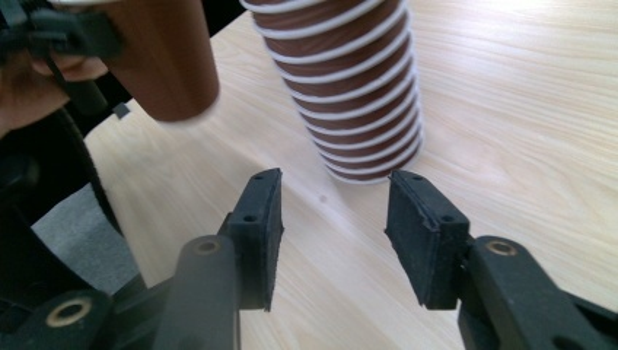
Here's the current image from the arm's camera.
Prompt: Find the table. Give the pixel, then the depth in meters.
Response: (510, 110), 0.243 m

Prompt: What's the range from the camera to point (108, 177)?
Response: 0.386 m

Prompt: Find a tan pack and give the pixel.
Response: tan pack not visible

